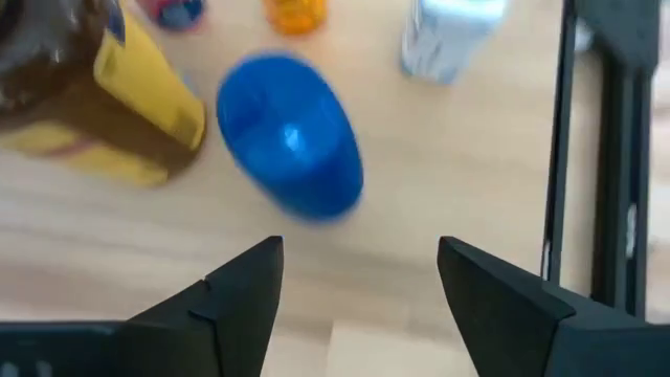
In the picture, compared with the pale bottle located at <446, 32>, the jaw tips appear lower.
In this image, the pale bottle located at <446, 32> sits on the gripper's right.
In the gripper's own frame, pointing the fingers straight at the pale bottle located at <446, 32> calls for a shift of 4.4 centimetres right and 6.9 centimetres up.
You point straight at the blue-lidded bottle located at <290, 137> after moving 2.4 centimetres left and 3.4 centimetres up.
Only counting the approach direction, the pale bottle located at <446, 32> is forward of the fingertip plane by 8.3 centimetres.
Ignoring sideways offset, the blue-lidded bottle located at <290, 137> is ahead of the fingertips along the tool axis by 1.0 centimetres.
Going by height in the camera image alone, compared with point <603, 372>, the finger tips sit higher.
